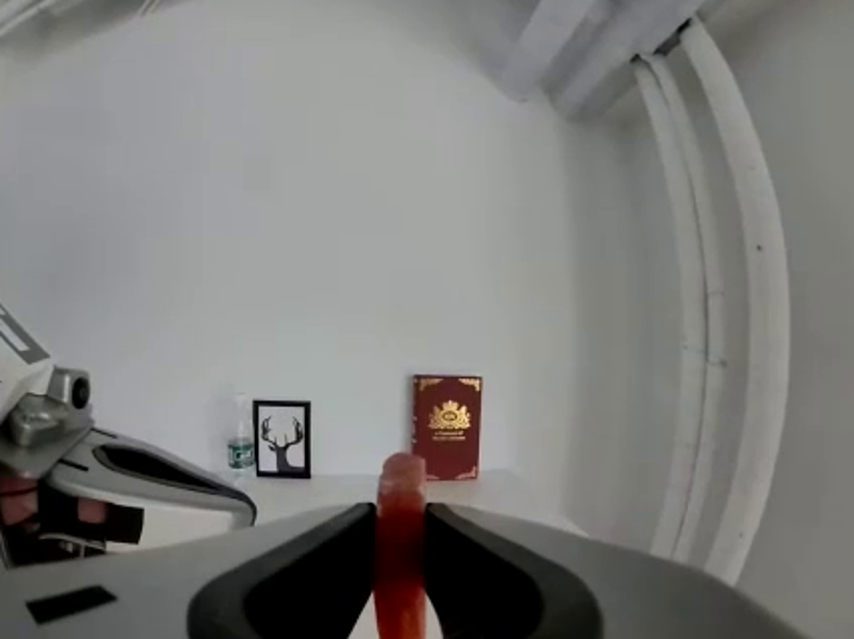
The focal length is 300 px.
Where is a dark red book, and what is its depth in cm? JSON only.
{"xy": [446, 403], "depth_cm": 74.6}
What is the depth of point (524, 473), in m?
0.82
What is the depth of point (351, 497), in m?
0.64
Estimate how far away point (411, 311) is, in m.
0.77
